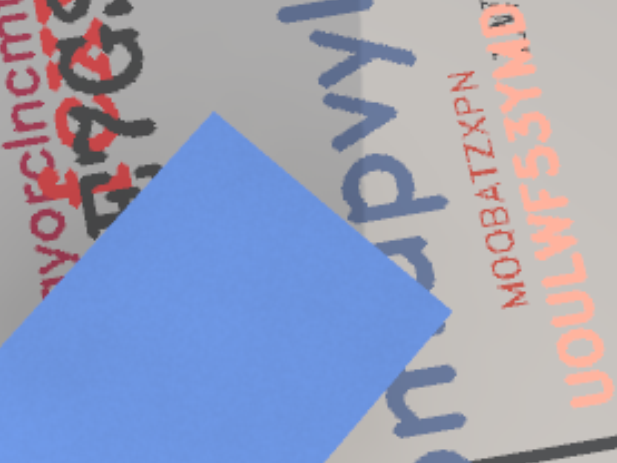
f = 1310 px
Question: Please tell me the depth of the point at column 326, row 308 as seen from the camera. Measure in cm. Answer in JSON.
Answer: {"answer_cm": 17}

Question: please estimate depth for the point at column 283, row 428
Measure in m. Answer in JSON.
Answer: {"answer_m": 0.17}

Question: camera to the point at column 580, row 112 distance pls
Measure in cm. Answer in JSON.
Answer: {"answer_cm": 24}

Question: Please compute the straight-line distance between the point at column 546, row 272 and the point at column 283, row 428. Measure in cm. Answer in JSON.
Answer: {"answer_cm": 8}

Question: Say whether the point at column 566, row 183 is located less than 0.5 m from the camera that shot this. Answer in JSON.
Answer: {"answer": true}

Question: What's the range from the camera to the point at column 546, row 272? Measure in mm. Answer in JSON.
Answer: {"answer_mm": 229}

